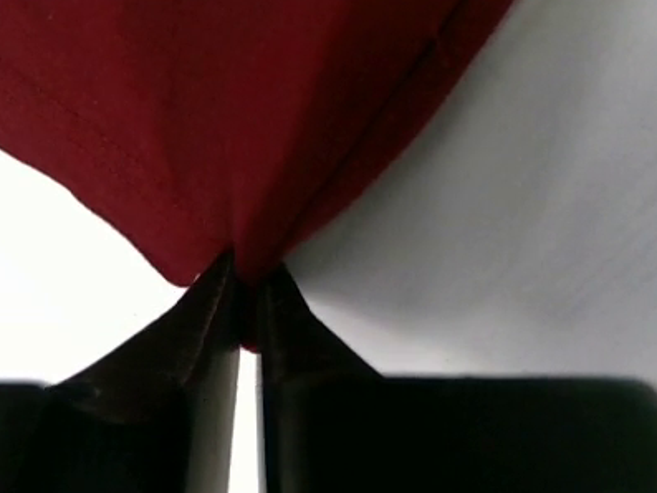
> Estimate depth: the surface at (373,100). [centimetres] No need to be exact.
11 cm
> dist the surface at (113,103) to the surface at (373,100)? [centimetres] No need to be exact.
6 cm
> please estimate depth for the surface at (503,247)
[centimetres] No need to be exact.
12 cm
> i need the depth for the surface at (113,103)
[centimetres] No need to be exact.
13 cm
